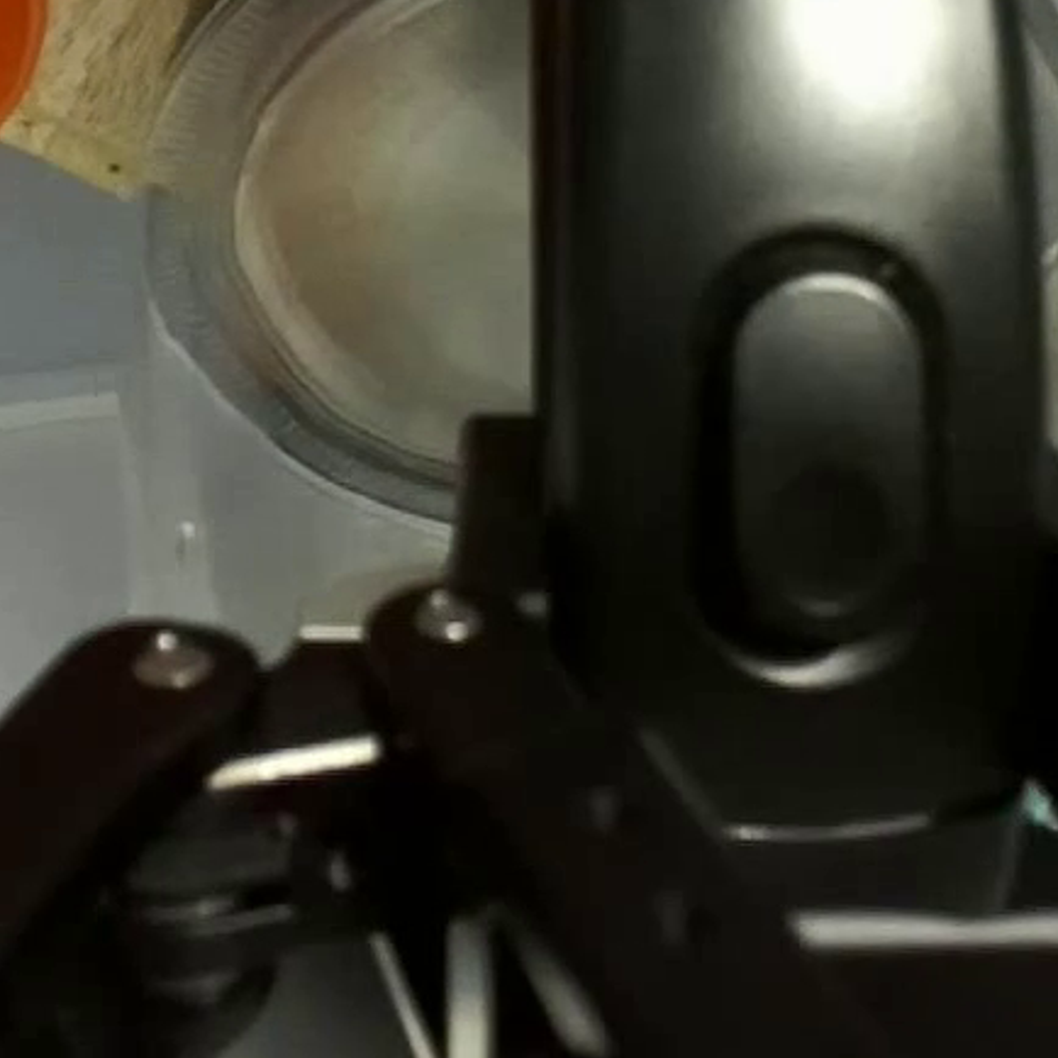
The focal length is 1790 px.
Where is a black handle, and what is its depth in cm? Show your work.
Location: (793, 430)
Opposite edges: (540, 137), (1025, 121)
Size in pixels = √((1025 - 540)² + (137 - 121)²) = 485 px
Physical size ≈ 3.7 cm
Distance = focal length · physical size / size in pixels = 1790 · 3.7 / 485 = 13.7 cm
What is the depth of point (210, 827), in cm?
11.2
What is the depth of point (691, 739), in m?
0.136
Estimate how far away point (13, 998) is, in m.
0.090
